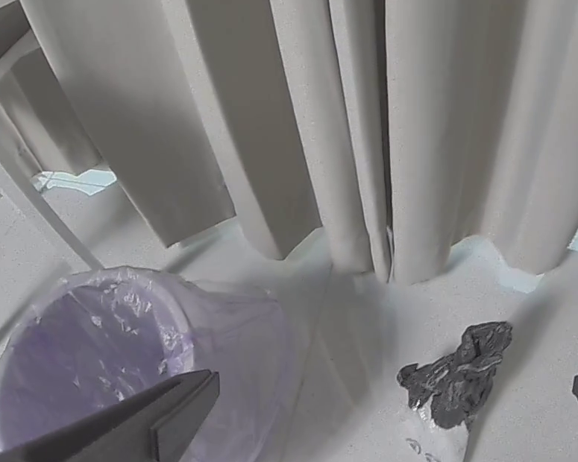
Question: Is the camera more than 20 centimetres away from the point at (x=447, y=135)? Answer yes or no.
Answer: Yes

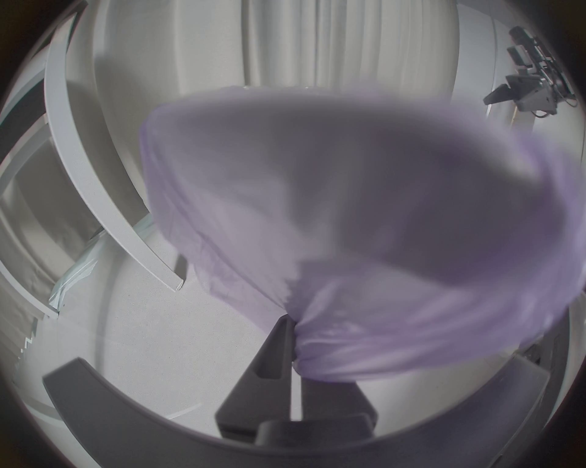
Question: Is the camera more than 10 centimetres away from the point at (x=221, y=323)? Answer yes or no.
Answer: Yes

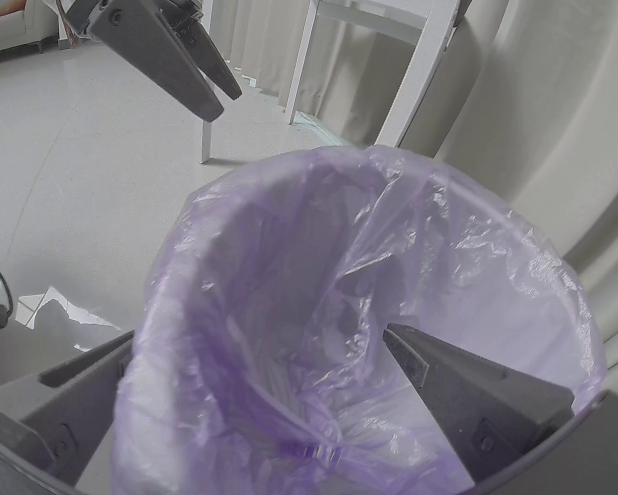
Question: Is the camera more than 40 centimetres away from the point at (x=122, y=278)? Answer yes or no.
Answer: No

